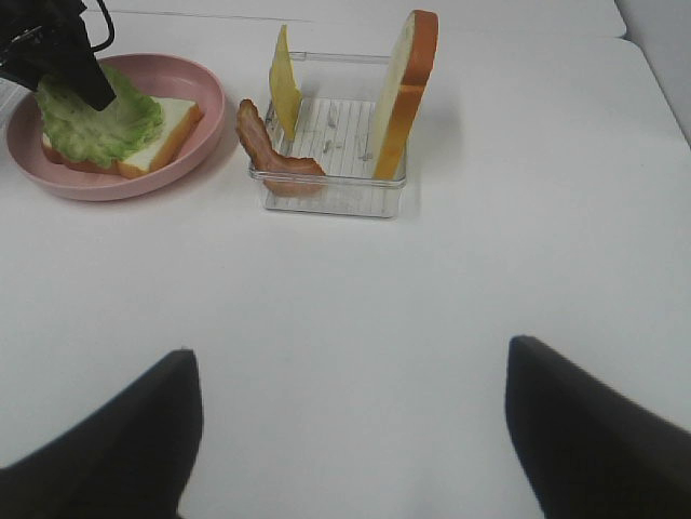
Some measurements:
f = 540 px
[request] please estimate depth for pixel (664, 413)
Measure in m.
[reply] 0.363
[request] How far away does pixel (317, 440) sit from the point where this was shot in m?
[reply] 0.350
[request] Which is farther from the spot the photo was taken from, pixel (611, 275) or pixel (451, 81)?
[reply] pixel (451, 81)
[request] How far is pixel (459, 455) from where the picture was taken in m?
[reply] 0.344
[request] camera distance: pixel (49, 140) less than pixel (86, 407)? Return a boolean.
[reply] false
